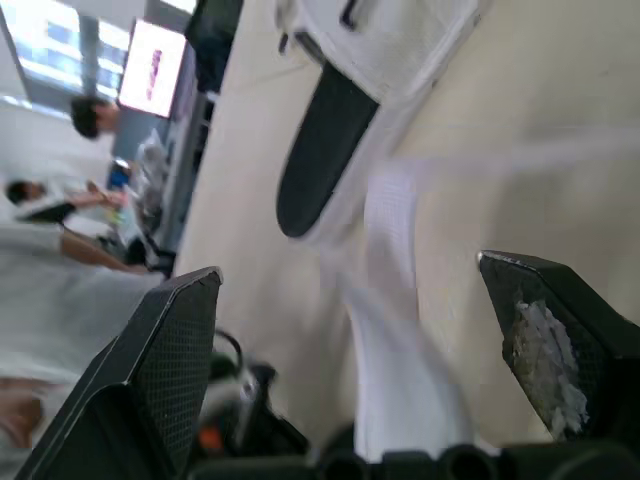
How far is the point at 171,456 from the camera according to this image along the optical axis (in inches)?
2.63

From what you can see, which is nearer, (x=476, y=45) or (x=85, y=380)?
(x=85, y=380)

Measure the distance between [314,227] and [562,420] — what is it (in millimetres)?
211

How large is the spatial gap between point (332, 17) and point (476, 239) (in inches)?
5.34

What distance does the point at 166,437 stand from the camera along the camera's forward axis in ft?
0.216

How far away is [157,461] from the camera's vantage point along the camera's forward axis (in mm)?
63

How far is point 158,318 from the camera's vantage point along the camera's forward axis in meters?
0.070

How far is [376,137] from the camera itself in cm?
23.3

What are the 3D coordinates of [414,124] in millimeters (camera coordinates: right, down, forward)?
(52, -67, 220)

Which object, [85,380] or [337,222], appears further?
[337,222]

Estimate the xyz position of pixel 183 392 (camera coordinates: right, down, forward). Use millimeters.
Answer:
(-26, 28, 73)

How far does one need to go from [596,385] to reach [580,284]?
0.064 ft

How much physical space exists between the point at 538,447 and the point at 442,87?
19.3 centimetres

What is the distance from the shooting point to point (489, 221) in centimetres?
17.2

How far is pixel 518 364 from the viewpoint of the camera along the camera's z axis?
0.083 metres

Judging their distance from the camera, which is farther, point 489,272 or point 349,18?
point 349,18

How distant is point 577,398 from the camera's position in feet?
0.213
